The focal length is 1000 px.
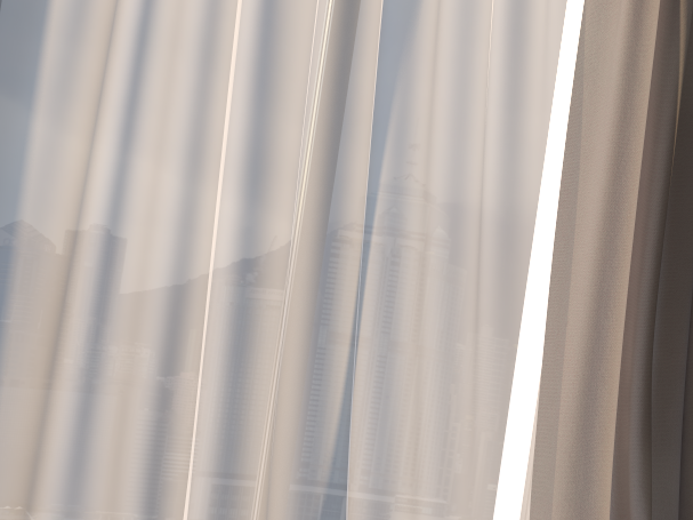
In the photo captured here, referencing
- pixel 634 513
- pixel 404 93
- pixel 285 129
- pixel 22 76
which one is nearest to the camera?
pixel 22 76

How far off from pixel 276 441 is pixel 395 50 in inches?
39.9

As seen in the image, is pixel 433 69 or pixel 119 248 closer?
pixel 119 248

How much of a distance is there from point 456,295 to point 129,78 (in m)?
0.95

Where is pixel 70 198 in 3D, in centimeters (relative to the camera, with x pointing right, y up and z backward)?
(-56, 13, -220)

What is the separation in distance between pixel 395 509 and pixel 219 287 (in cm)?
72

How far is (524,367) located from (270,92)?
1.02 meters

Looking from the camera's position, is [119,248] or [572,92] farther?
[572,92]

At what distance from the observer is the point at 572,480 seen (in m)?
2.77

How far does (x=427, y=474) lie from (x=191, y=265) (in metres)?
0.86

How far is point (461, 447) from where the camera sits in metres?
2.65

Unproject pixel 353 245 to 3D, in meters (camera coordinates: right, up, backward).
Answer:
(0.02, 0.04, -2.45)

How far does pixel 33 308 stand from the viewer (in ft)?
7.18

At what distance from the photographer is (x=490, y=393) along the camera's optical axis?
2.73 m

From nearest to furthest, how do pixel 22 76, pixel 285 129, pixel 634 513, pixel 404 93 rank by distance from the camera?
pixel 22 76
pixel 285 129
pixel 404 93
pixel 634 513

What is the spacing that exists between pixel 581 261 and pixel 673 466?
660 mm

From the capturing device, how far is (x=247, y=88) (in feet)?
7.94

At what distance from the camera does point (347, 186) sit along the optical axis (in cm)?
244

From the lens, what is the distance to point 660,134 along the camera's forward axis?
9.05 feet

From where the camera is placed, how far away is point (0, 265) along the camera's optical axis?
7.19ft

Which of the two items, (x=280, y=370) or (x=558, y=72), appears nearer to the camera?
(x=280, y=370)

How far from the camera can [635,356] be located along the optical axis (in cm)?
273

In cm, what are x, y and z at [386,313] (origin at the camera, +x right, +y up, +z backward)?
(10, -14, -256)
